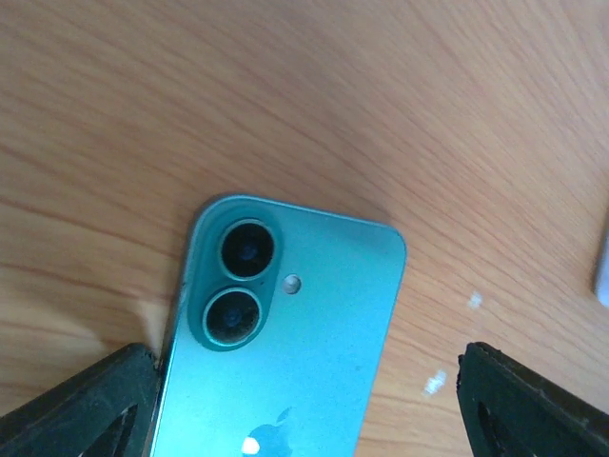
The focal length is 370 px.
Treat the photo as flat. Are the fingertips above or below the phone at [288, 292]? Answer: Below
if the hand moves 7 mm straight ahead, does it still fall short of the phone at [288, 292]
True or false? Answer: True
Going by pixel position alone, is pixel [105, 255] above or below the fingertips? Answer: Above
